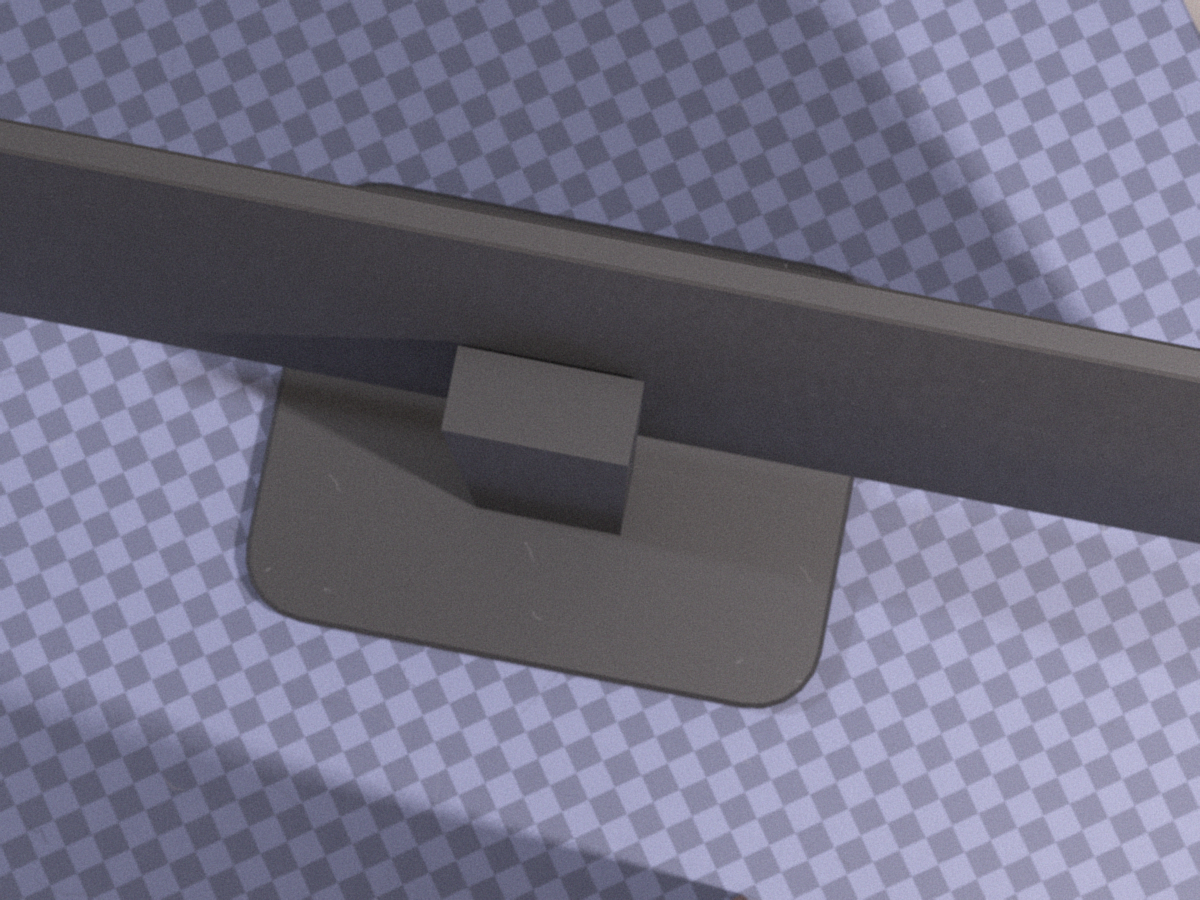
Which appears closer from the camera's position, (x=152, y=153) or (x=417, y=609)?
(x=152, y=153)

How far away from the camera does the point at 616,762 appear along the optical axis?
1.170 metres

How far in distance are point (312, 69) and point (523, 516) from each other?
19.2 cm

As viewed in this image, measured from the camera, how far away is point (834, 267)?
1.189 m

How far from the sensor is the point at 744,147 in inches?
47.01

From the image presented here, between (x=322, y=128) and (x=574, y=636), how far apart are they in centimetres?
21.8

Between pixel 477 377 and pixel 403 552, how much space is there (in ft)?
0.901

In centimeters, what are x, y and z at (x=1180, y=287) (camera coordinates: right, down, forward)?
(22.2, -6.2, 118.9)

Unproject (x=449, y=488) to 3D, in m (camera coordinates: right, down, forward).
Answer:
(-0.057, 0.014, 1.170)

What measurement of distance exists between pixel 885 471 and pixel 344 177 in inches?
10.95

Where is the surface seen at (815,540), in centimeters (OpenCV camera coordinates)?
(8.1, 3.4, 116.9)

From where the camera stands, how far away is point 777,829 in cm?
116.7

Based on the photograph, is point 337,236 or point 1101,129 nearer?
point 337,236

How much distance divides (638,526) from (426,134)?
0.172 meters

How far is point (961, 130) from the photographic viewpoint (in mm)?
1195

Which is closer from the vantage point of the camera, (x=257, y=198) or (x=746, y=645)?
(x=257, y=198)

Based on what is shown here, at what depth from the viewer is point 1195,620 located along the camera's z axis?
1.176 meters

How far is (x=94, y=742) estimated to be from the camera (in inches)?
46.08

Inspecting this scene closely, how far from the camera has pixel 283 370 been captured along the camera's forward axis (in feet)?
3.859

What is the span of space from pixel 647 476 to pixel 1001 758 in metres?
0.170

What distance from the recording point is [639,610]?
1.166 metres
